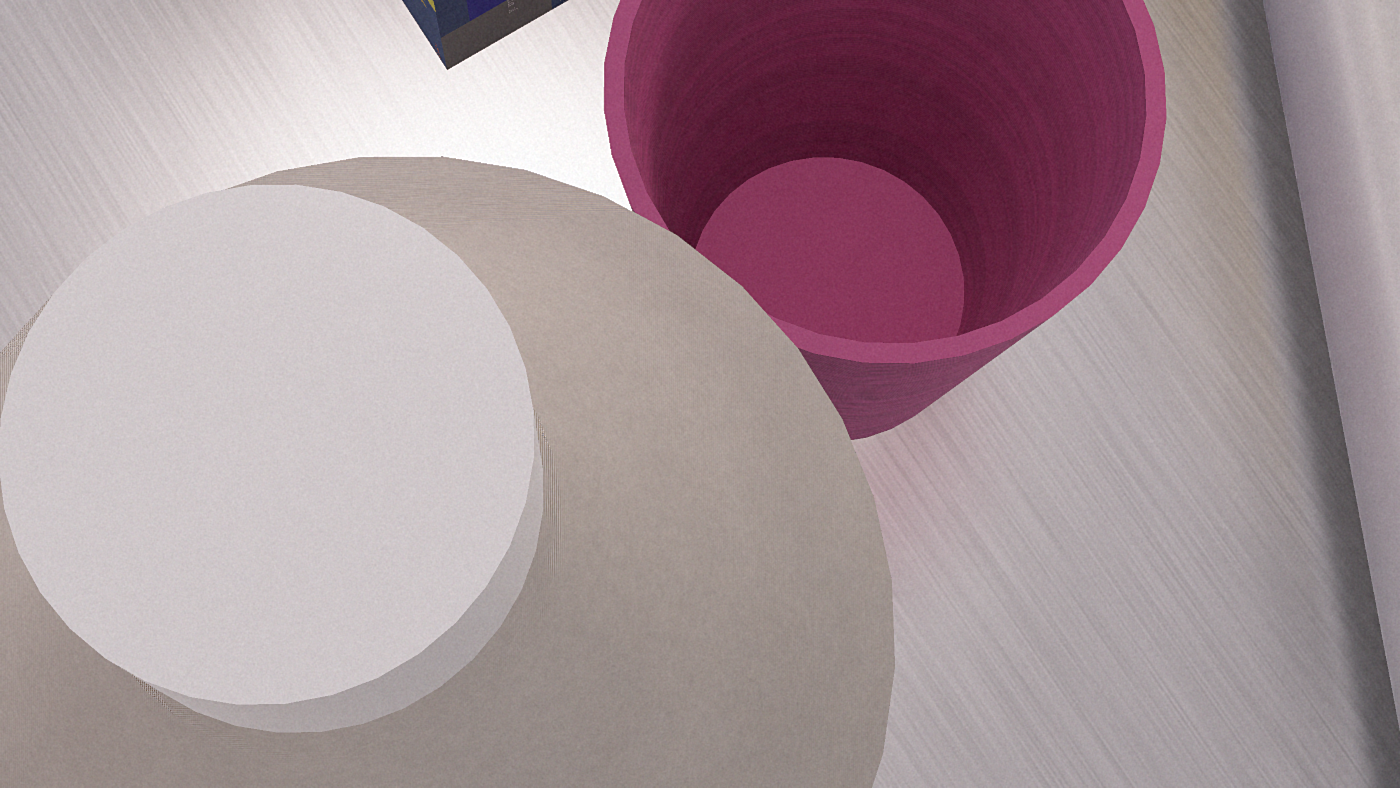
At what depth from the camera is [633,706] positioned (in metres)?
0.173

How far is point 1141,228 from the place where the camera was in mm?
468

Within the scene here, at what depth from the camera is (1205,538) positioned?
1.488 ft

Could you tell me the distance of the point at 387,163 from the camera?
21.8 centimetres

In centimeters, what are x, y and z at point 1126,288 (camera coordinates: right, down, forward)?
(8.2, -2.0, 46.5)

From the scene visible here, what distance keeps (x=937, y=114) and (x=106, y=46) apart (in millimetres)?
163

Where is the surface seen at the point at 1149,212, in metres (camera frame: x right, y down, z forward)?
(0.087, -0.035, 0.468)

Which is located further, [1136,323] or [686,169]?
[1136,323]

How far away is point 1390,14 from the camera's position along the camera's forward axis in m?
0.454

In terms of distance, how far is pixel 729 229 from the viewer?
1.512 ft

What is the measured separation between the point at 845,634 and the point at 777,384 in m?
0.022

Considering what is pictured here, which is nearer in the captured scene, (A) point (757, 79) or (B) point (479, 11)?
(A) point (757, 79)

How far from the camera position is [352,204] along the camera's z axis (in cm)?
13.9

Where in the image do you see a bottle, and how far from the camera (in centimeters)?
(405, 516), 13.5 centimeters

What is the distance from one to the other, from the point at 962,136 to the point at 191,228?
308 millimetres

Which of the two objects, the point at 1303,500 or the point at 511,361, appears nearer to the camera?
the point at 511,361

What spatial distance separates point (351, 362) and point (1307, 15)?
352 mm

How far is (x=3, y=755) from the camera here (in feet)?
0.598
